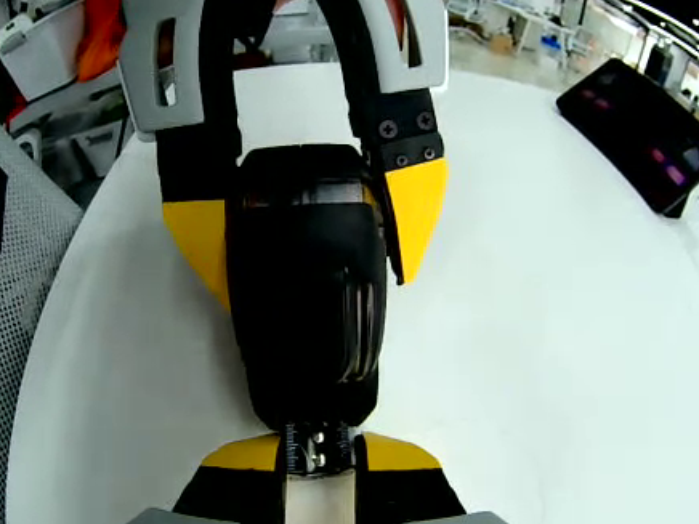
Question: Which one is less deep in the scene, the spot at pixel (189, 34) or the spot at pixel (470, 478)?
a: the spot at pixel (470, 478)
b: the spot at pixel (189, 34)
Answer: b

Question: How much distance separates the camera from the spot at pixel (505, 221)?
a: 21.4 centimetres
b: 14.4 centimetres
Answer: a

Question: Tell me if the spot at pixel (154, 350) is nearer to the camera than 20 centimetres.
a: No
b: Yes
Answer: b

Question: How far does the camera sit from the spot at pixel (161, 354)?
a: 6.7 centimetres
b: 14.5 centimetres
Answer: b

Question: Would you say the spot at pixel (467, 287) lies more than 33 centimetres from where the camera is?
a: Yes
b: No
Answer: b

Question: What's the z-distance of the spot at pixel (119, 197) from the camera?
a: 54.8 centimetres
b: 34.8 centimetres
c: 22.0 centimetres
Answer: c

